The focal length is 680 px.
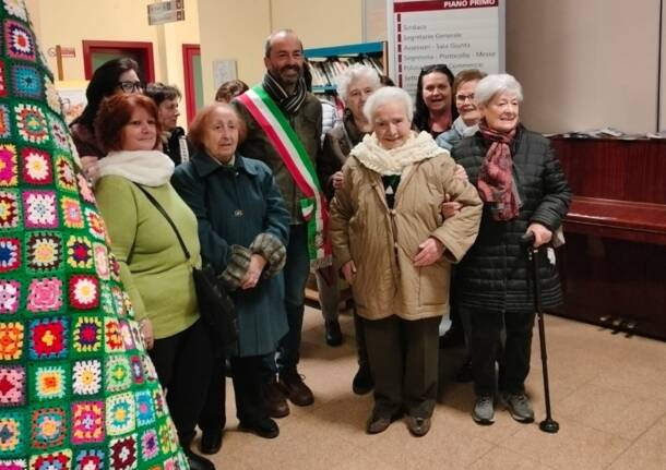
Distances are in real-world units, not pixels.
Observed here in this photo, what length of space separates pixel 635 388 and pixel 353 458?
1.35 meters

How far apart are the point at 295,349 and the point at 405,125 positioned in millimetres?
1115

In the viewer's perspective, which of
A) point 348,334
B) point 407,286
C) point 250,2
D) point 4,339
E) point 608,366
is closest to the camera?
point 4,339

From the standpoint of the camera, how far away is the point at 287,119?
9.21 ft

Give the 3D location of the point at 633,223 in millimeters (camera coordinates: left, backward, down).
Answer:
(-1465, -3336, -59)

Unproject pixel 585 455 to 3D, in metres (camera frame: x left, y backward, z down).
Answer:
(-0.89, -2.42, 0.78)

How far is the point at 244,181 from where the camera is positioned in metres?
2.43

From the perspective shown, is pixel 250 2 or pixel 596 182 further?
pixel 250 2

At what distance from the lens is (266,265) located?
7.95 feet

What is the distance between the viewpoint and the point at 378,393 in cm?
270

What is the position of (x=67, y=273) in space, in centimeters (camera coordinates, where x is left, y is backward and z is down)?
(44, -114, 6)

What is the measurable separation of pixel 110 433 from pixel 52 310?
0.79 feet

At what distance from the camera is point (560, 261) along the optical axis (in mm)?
3973

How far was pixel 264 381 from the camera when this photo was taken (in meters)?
2.82

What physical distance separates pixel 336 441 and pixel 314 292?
2.00 metres

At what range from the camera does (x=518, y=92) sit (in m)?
2.46

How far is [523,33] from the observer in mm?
4367

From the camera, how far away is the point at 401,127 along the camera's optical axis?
2.49m

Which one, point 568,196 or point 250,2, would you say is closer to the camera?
point 568,196

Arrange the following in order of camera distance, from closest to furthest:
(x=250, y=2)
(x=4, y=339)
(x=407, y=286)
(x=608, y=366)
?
(x=4, y=339)
(x=407, y=286)
(x=608, y=366)
(x=250, y=2)

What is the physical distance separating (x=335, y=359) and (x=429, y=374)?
0.96 m

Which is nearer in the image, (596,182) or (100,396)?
(100,396)

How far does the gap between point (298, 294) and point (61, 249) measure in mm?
1816
